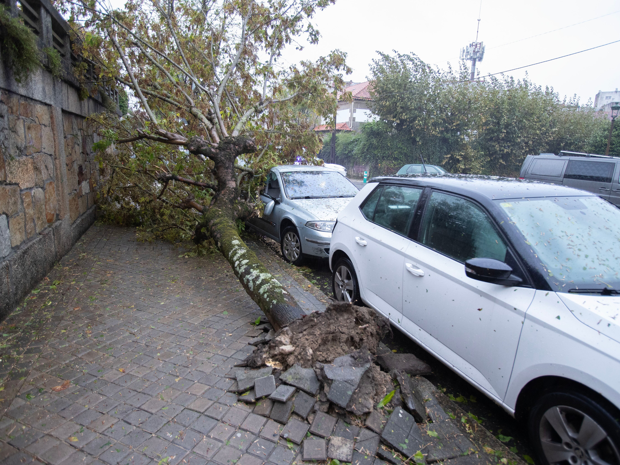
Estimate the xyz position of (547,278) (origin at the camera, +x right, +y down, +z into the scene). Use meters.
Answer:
(1.50, 0.29, 2.54)

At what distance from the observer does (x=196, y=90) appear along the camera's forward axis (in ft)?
33.6

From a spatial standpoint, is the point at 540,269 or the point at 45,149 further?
the point at 45,149

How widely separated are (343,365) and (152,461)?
1401 millimetres

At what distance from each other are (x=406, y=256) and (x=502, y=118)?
26.9 m

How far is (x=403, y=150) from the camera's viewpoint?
2906 centimetres

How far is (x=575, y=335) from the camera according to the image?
223cm

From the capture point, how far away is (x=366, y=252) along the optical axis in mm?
4266

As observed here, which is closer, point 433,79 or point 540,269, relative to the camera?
point 540,269

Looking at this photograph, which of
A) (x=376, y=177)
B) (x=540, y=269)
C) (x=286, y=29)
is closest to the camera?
(x=540, y=269)

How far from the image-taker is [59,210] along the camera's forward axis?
243 inches

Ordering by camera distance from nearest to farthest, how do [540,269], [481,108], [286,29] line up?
[540,269], [286,29], [481,108]

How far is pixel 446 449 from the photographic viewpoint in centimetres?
257

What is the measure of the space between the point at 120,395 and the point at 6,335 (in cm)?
170

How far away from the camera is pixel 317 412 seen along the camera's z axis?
2.76 meters

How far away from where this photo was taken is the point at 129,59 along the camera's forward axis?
8.94m

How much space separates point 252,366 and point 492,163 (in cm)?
2893

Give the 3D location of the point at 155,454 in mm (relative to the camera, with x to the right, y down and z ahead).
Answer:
(-927, 1329, 2386)

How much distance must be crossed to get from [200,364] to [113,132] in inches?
267

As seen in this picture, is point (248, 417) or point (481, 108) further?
point (481, 108)

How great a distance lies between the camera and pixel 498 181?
3651 millimetres

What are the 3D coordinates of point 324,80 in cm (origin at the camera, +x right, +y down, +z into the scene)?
(34, -364, 956)

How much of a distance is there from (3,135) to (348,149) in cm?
3241
